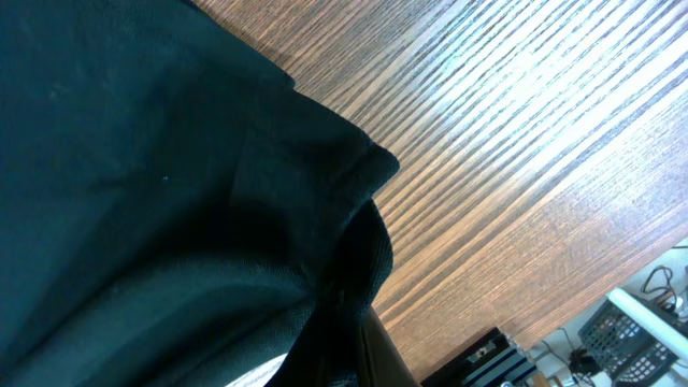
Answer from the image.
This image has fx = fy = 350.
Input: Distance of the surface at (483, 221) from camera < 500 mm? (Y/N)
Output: Y.
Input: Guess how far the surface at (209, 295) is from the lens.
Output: 200 mm.
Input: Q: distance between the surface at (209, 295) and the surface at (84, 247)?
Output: 69 mm.
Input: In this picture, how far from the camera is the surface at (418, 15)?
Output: 163 mm.
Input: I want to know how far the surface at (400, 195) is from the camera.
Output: 208 mm.
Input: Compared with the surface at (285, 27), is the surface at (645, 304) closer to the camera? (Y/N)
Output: N.
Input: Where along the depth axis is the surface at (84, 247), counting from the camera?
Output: 182 mm.
